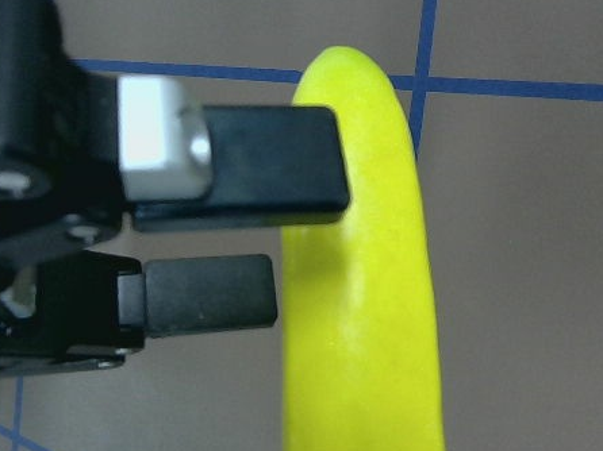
nearer to lens (point column 296, row 108 / point column 453, row 96): point column 296, row 108
more distant of point column 254, row 435 / point column 130, row 320: point column 254, row 435
point column 452, row 448 depth from viewpoint (metres): 0.43
depth to point column 3, row 355 (metres): 0.15
point column 457, row 95 depth value (metres): 0.42
point column 3, row 355 → point column 457, row 95 length (metres): 0.34
